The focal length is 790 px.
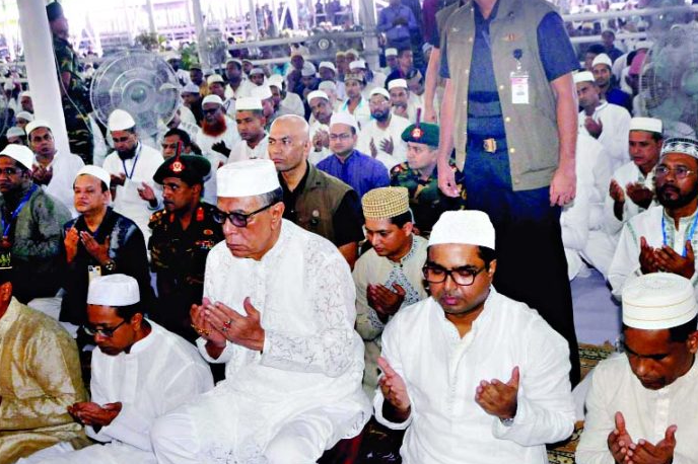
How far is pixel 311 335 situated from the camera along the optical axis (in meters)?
2.79

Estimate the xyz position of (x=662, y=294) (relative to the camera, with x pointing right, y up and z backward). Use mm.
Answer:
(841, -167, -2123)

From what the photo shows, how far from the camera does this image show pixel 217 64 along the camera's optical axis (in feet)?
40.4

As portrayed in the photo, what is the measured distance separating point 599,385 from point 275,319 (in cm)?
116

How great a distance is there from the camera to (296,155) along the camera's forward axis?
4295 millimetres

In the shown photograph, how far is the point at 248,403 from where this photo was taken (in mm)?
2848

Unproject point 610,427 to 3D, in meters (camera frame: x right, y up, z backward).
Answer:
(0.75, -0.56, -2.27)

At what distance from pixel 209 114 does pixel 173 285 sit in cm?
405

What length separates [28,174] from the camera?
4.86 metres

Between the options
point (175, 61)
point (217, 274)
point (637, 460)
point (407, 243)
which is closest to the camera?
point (637, 460)

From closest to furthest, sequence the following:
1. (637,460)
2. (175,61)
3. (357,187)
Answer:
(637,460) < (357,187) < (175,61)

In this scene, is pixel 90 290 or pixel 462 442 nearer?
pixel 462 442

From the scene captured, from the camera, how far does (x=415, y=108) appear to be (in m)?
7.72

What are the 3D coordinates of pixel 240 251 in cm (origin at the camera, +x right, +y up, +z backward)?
(-39, -7, -284)

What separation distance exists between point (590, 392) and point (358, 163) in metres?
3.41

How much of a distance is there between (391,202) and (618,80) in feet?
19.3

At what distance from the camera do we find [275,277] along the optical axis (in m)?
2.90

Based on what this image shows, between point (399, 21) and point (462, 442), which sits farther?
point (399, 21)

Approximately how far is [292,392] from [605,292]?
2712 millimetres

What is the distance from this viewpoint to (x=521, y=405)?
2192mm

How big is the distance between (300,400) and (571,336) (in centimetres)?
130

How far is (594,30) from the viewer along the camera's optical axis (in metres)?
11.7

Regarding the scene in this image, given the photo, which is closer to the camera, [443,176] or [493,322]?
[493,322]
